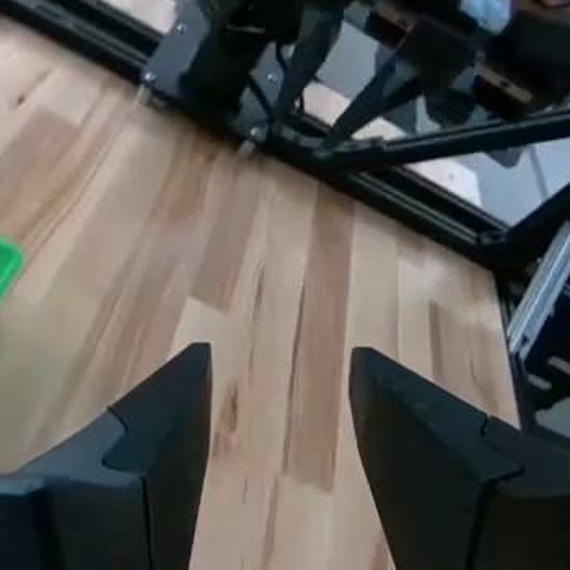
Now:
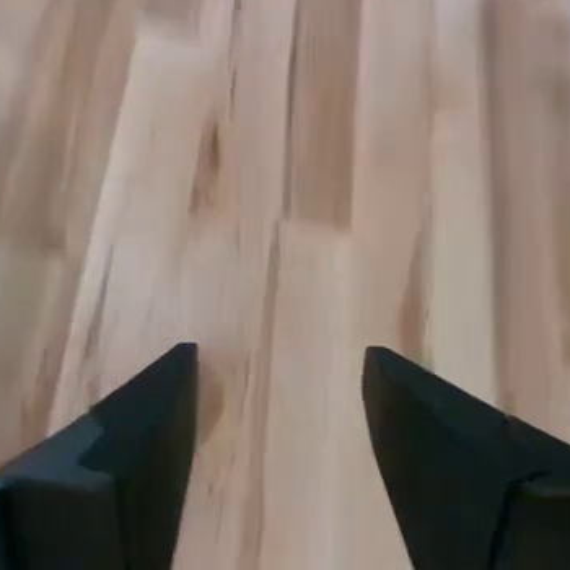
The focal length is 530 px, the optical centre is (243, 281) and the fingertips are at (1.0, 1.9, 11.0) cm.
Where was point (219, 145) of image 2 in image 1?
[237, 407]
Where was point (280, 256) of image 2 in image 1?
[278, 510]
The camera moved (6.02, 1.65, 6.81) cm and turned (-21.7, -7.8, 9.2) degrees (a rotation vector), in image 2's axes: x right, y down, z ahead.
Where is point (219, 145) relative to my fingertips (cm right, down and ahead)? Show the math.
In image 1: (237, 407)
Lens distortion: small
Without the rotation = (237, 407) rotated by (21.7, 7.8, -9.2) degrees = (314, 198)
Shift in x = 314 - 219 = 95 px
Pixels from centre = 314 - 243 = 71 px
Depth = (focal length · move right - pixels from centre · move ahead) / shift = (530 · 6.02 - 71 · 6.81) / 95 = (3190.6 - 483.51) / 95 = 2707.09 / 95 = 28.5 cm
Right of the camera = (x - centre x) · depth / focal length = (219 - 243) · 28.5 / 530 = -1.3 cm
Down from the camera = (y - centre y) · depth / focal length = (145 - 281) · 28.5 / 530 = -7.3 cm
From the fingertips = (right, down, depth) - fingertips = (-1.3, -7.3, 28.5) - (1.0, 1.9, 11.0) = (-2.3, -9.2, 17.5) cm
Between the fingers? no
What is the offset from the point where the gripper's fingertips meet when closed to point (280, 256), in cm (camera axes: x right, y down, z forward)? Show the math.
In image 1: (278, 510)
Lens distortion: small
Without the rotation = (278, 510) rotated by (21.7, 7.8, -9.2) degrees = (365, 286)
Shift in x = 365 - 280 = 85 px
Pixels from centre = 365 - 243 = 122 px
Depth = (focal length · move right - pixels from centre · move ahead) / shift = (530 · 6.02 - 122 · 6.81) / 85 = (3190.6 - 830.82) / 85 = 2359.78 / 85 = 27.8 cm
Right of the camera = (x - centre x) · depth / focal length = (280 - 243) · 27.8 / 530 = 1.9 cm
Down from the camera = (y - centre y) · depth / focal length = (256 - 281) · 27.8 / 530 = -1.3 cm
From the fingertips = (right, down, depth) - fingertips = (1.9, -1.3, 27.8) - (1.0, 1.9, 11.0) = (0.9, -3.2, 16.8) cm
Between the fingers? no
